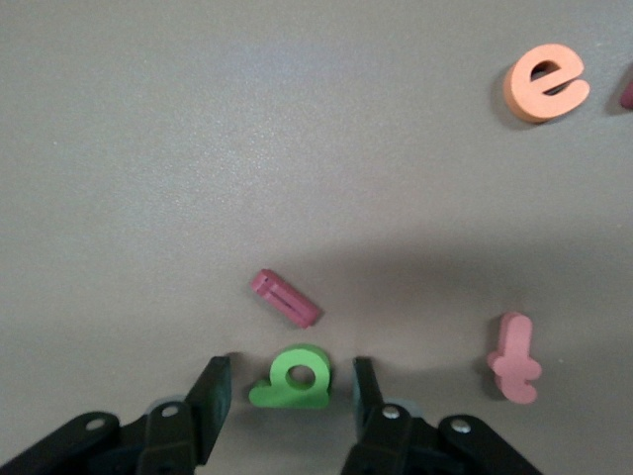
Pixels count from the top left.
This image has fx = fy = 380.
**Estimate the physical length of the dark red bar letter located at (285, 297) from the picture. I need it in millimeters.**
29

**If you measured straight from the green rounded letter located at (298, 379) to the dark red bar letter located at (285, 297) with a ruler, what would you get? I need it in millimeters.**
37

